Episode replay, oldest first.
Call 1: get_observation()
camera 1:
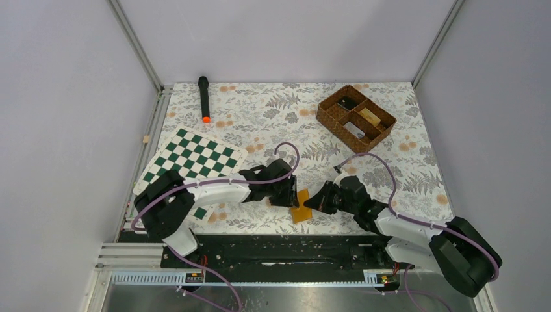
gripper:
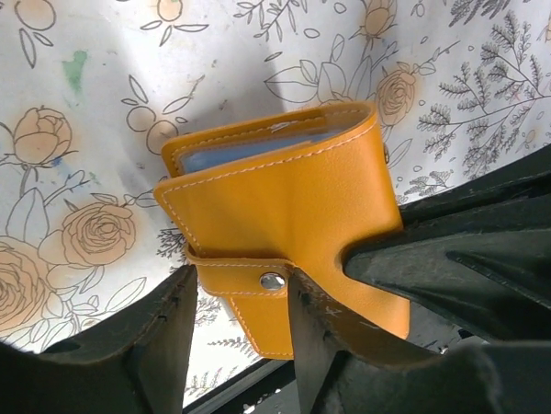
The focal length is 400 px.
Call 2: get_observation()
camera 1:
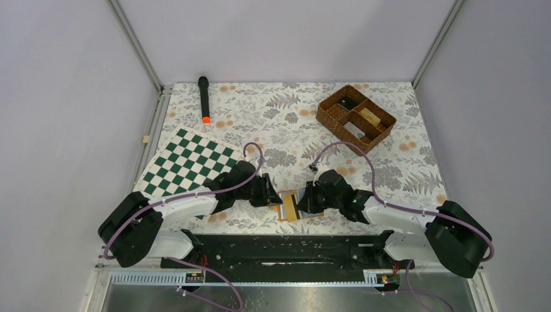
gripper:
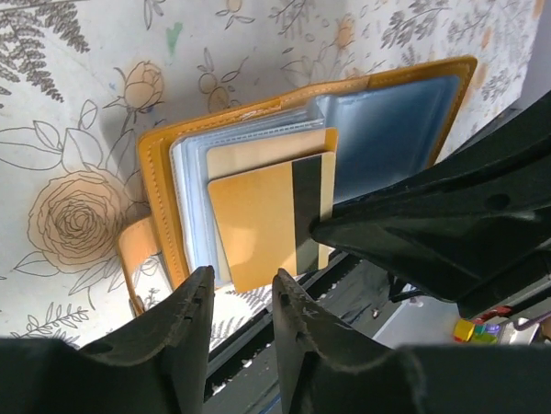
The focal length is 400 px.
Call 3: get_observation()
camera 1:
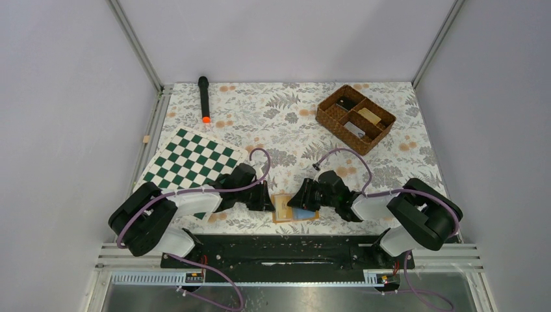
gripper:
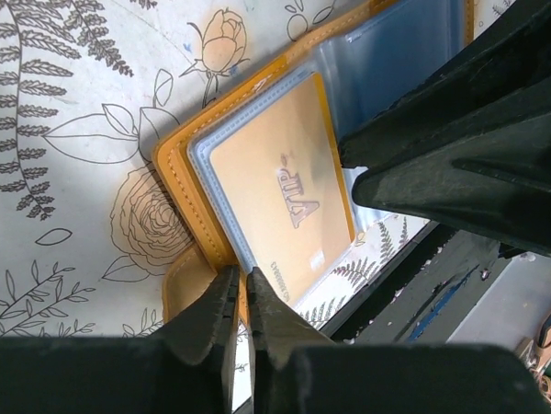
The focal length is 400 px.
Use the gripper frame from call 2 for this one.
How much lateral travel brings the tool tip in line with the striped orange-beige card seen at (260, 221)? Right: 0.8 cm.
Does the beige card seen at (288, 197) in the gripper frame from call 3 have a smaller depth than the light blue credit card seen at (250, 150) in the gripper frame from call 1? No.
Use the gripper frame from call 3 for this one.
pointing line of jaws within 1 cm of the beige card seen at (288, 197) No.
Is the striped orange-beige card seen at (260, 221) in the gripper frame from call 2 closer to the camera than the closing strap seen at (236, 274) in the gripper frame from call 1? No.
